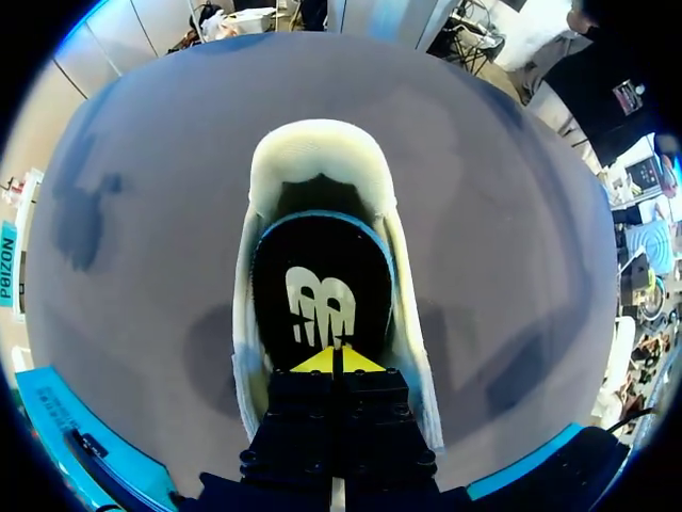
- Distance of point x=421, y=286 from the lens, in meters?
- From the lens, point x=421, y=286 is about 0.177 m away.
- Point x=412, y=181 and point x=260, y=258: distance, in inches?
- The segment joining point x=412, y=181 and point x=260, y=258 has a length of 6.3 in.
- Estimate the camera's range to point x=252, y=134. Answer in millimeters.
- Point x=252, y=134 is at a depth of 180 mm.
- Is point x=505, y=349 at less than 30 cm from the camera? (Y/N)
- Y
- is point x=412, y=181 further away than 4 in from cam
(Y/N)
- Y
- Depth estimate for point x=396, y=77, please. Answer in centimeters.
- Looking through the camera, point x=396, y=77 is about 20.7 cm away.
